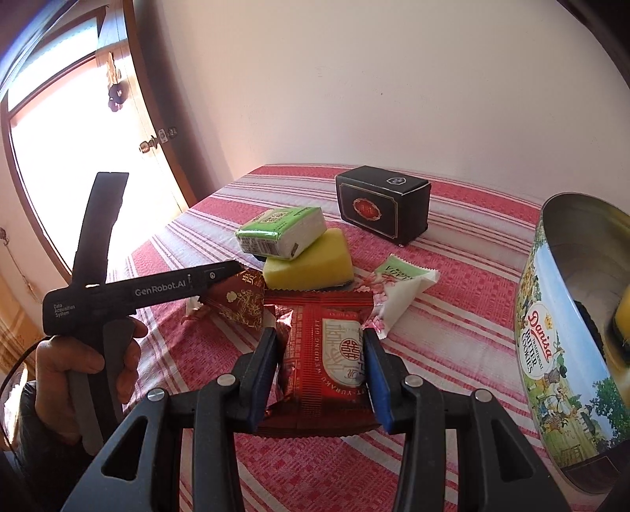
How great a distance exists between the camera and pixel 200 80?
20.24 inches

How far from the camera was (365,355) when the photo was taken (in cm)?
10.3

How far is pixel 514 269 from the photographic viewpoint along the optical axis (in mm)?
168

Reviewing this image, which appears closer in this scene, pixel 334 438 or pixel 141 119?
pixel 334 438

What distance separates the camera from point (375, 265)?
21.4 centimetres

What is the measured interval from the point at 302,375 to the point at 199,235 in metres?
0.36

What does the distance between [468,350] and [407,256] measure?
106mm

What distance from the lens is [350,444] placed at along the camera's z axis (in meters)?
0.11

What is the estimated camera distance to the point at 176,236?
1.352ft

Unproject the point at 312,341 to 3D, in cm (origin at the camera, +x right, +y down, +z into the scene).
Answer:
(-0.2, 3.1, 10.6)

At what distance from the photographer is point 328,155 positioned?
0.47 m

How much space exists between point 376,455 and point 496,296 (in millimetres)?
147

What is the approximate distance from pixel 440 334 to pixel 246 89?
0.64 m

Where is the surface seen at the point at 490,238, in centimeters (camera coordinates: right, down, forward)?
(18.0, -3.4, 20.5)

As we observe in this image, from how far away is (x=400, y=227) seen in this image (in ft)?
0.69

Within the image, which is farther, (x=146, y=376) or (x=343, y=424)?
(x=146, y=376)

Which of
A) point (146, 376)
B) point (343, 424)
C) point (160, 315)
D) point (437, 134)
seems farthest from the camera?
point (437, 134)

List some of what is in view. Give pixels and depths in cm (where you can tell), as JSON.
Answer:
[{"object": "yellow sponge", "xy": [311, 260], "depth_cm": 18.5}, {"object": "open cookie tin", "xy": [567, 355]}, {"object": "red snack packet", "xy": [325, 355], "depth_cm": 10.2}, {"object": "dark red packet", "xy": [236, 303], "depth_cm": 17.8}]
